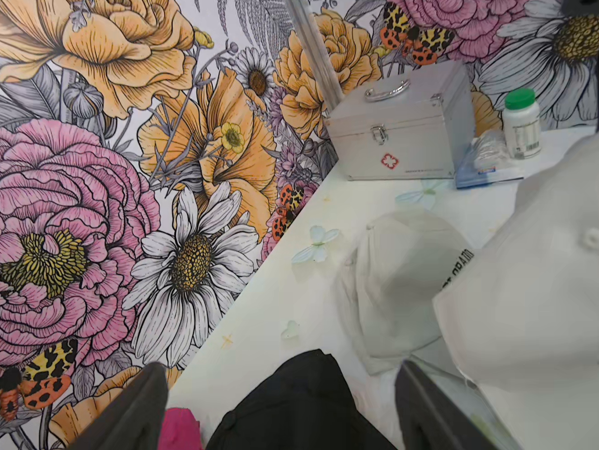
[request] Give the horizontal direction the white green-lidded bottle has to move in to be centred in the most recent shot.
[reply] Left
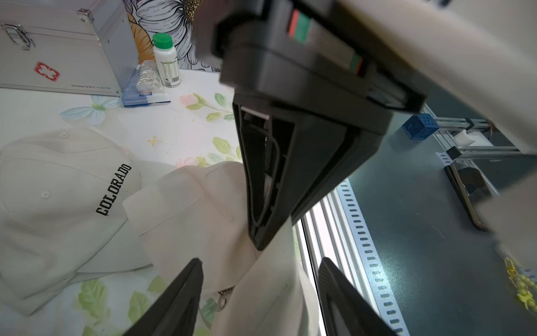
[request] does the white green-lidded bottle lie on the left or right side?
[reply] Left
